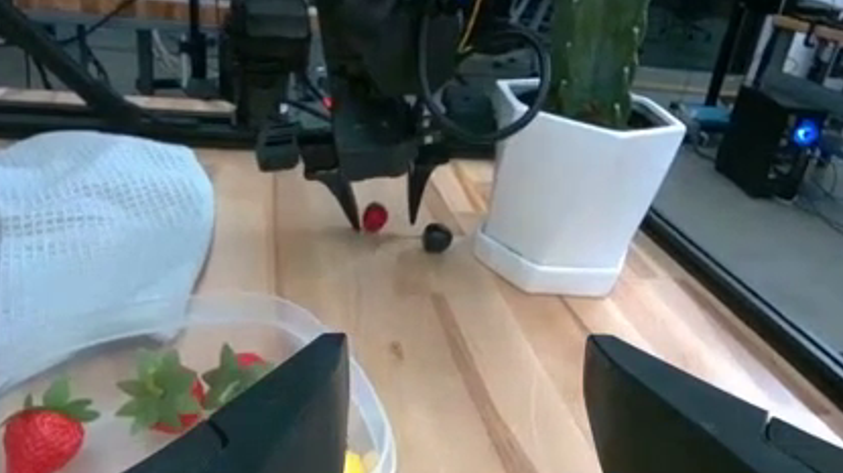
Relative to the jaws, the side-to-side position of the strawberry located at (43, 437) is 0.172 m to the left.
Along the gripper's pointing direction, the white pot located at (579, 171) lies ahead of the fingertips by 0.334 m.
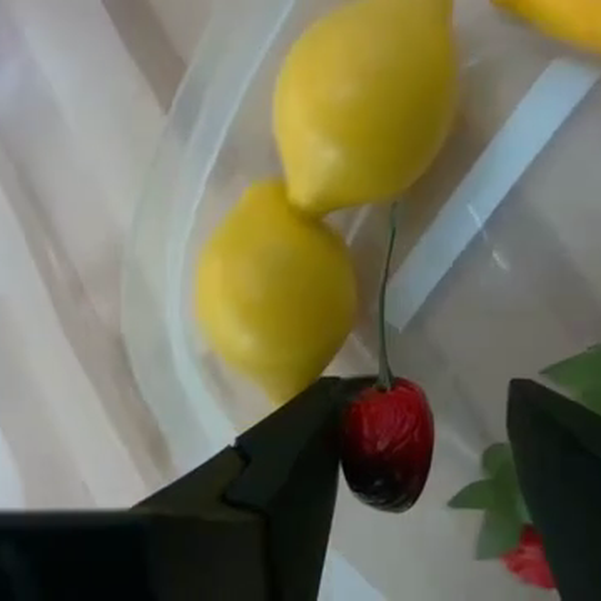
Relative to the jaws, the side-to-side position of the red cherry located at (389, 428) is 0.008 m to the left.
